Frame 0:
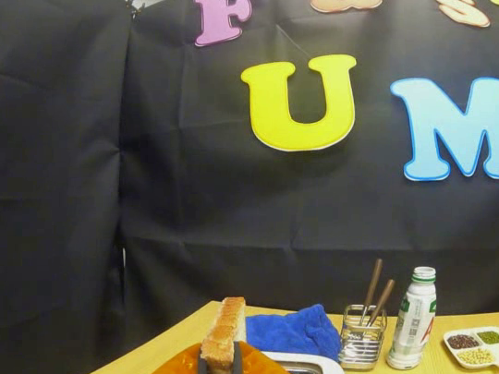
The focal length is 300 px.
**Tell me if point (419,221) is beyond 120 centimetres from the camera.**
No.

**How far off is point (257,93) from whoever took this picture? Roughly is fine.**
85 centimetres.

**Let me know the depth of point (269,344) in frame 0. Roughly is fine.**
45 centimetres.

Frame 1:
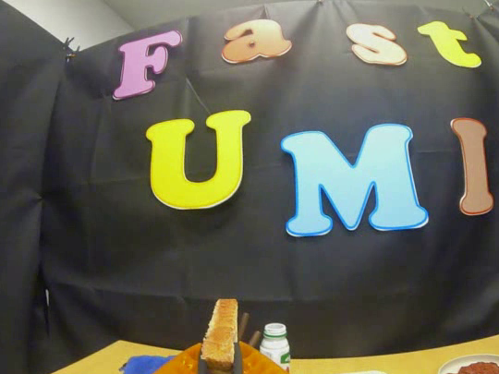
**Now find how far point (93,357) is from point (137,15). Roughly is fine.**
249 centimetres.

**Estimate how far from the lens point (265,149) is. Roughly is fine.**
83 centimetres.

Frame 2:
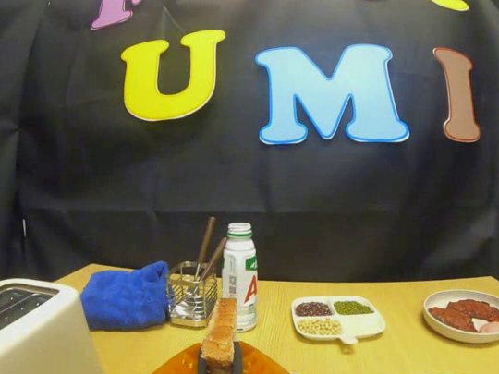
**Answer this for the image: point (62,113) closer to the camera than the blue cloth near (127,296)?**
No.

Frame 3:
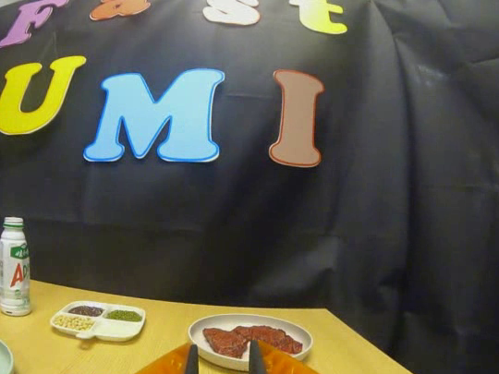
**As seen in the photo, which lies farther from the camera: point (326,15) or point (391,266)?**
Point (326,15).

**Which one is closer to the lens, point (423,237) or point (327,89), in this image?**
Point (423,237).

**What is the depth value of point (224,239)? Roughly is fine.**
75 centimetres.

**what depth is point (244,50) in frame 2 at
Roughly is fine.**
77 centimetres.

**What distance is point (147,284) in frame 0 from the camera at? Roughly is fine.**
95 centimetres.

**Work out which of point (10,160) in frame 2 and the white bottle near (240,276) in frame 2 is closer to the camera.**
The white bottle near (240,276) in frame 2.

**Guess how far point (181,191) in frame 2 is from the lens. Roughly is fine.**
80 centimetres.

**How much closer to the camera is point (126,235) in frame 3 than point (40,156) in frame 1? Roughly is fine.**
24 centimetres.

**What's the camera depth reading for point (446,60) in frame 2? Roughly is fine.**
66 centimetres.

